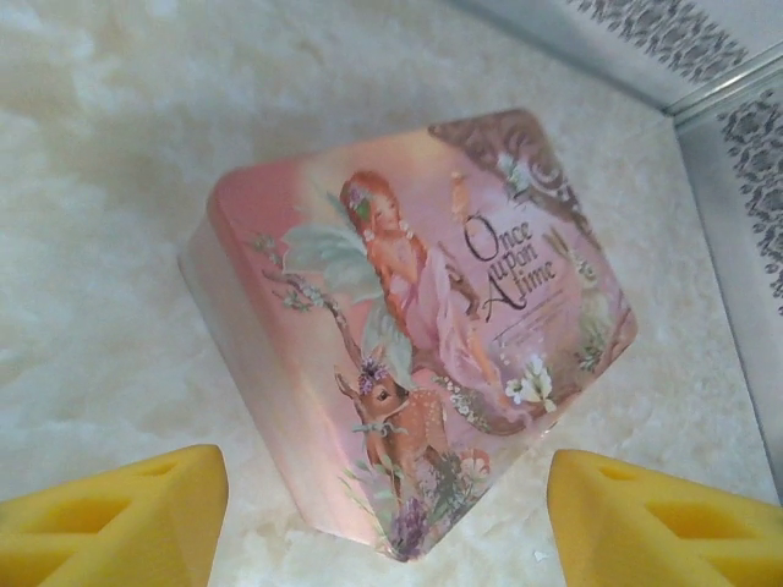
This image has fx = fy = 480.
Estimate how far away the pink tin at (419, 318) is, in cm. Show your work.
True size ≈ 17.6 cm
Endpoints: (335, 147), (498, 477)
Size in the image = √((498 − 335)² + (477 − 147)²) = 368 px
Distance from the camera = focal length × true size ÷ size in the image = 480 × 17.6 ÷ 368 = 23.0 cm
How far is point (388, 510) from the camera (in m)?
0.194
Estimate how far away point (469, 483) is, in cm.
22.0
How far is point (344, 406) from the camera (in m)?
0.196
